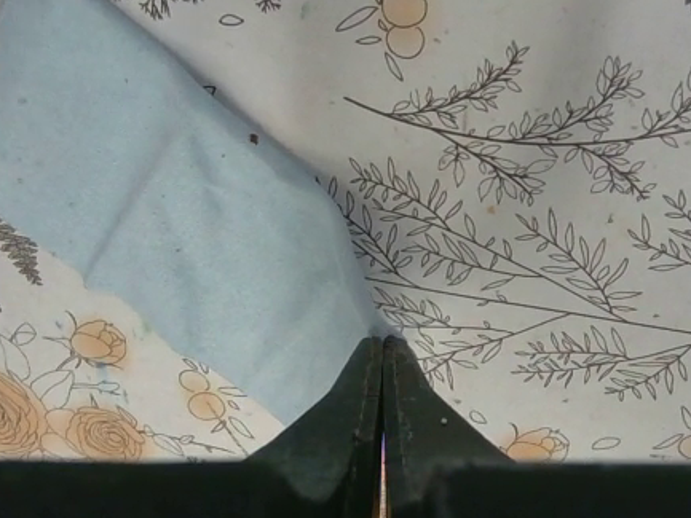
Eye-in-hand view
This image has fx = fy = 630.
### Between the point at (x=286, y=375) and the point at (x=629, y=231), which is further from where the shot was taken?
the point at (x=286, y=375)

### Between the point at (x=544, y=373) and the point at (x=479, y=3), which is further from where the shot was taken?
the point at (x=544, y=373)

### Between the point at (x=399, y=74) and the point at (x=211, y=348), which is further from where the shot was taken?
the point at (x=211, y=348)

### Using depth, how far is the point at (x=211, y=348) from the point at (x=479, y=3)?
approx. 12.2 centimeters

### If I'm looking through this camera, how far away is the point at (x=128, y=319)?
approx. 19.5 centimeters

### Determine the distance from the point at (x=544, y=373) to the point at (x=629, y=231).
approx. 4.8 centimeters

